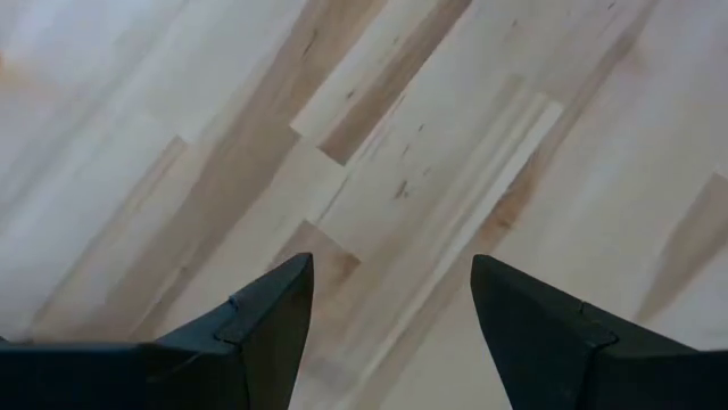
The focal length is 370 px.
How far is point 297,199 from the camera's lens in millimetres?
235

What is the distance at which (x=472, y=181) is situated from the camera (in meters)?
0.233

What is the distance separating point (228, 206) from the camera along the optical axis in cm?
23.5

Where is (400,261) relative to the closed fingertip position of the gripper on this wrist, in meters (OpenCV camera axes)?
(0.011, 0.014, 0.120)

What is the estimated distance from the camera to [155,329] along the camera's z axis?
0.751ft

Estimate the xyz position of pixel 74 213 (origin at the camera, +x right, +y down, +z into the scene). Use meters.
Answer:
(-0.190, 0.003, 0.237)

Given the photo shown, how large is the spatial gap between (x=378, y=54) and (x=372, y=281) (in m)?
0.148

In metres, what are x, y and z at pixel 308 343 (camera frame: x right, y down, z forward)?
(-0.036, 0.083, 0.226)

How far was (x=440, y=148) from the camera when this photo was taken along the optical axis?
235 millimetres

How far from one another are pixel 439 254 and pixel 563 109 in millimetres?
123

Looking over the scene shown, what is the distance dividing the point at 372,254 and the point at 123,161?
0.174m

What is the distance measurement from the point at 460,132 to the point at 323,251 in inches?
4.52

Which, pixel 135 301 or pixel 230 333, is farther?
pixel 135 301

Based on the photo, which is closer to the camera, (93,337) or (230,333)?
(230,333)

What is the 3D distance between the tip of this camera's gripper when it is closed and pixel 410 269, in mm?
122

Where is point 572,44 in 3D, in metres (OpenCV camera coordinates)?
(0.135, -0.107, 0.239)

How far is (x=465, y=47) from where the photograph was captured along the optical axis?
0.790 feet

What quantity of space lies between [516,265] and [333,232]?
11.6 centimetres

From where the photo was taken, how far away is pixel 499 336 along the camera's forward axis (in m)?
0.089

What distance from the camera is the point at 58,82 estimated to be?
24.5cm

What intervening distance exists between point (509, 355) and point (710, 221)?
230mm

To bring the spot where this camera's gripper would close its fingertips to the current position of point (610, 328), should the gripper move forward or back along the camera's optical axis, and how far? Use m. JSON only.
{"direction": "back", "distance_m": 0.046}

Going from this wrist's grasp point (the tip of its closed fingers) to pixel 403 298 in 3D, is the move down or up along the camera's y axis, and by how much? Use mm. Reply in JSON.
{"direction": "down", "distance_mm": 37}

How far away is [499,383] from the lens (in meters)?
0.221
